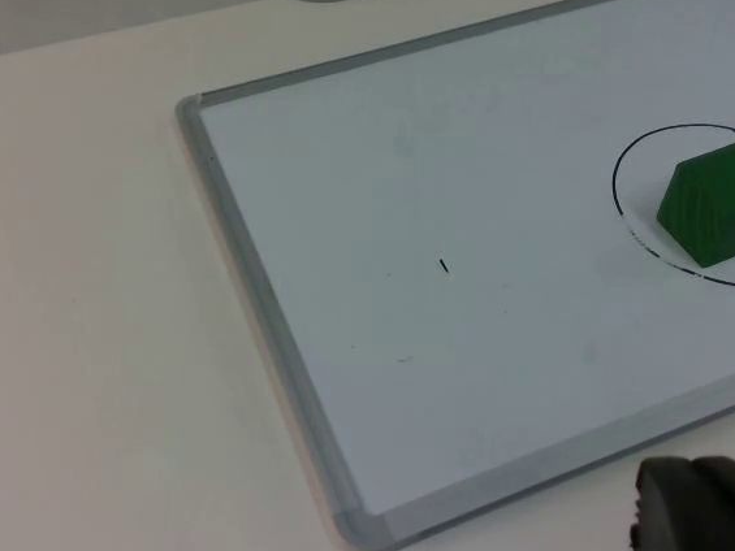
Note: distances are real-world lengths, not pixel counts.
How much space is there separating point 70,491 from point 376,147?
310 millimetres

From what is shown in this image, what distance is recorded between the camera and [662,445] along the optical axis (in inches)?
16.58

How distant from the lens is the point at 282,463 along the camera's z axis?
0.418 metres

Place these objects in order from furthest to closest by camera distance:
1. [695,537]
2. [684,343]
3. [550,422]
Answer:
[684,343] > [550,422] > [695,537]

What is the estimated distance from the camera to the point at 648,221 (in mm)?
525

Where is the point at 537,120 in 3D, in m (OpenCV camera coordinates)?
(0.127, -0.116, 0.598)

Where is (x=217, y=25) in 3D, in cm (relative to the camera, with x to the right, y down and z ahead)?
(-12.8, -21.5, 69.8)

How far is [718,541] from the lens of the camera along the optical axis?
0.294 ft

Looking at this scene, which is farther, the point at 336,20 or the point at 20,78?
the point at 336,20

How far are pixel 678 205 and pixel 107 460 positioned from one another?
0.367m

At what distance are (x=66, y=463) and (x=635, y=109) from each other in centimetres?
45.9

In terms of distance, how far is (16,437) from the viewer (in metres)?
0.434

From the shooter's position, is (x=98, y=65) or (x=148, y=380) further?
(x=98, y=65)

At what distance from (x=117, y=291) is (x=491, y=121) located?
29.4 centimetres

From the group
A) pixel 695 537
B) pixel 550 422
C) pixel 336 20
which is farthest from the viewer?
pixel 336 20

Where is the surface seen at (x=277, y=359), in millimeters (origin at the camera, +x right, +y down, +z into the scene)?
(-52, 49, 461)

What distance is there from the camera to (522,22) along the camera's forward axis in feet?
2.251

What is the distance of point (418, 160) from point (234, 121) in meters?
0.145

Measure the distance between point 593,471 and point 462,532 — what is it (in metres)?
0.077

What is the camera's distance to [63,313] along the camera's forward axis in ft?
1.607

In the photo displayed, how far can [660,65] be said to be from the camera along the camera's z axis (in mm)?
640

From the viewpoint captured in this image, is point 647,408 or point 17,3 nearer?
point 647,408

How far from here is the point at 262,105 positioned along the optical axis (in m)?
0.619
